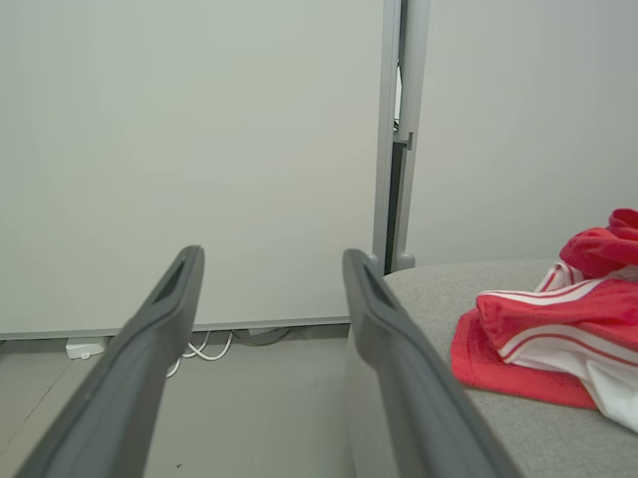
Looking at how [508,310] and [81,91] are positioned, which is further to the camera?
[81,91]

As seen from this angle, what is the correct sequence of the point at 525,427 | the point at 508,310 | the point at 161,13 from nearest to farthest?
the point at 525,427 → the point at 508,310 → the point at 161,13

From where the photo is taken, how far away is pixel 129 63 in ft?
1.935

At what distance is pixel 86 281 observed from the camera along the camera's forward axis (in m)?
0.746

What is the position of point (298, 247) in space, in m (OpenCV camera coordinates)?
(-0.047, 0.020, 0.773)

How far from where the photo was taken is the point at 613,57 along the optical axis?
67.9 centimetres

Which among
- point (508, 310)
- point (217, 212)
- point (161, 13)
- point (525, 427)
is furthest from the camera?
point (217, 212)

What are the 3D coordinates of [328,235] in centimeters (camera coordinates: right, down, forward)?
(1.8, -0.8, 77.1)

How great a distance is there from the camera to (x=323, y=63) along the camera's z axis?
63.3 cm

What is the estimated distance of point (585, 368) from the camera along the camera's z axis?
0.923 ft

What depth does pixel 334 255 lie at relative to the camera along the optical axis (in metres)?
0.789

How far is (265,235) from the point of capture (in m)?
0.753

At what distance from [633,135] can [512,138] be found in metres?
0.251

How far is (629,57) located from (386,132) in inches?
18.16

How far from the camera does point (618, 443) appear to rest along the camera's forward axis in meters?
0.249

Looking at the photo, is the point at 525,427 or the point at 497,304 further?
the point at 497,304

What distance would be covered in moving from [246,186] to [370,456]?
513 millimetres

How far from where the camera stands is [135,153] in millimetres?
652

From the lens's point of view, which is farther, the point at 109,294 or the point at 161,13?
the point at 109,294

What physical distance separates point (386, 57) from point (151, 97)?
1.418 feet

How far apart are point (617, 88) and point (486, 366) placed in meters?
0.691

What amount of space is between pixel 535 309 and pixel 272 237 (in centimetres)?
53.7

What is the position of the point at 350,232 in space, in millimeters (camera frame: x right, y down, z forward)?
(66, -15, 774)
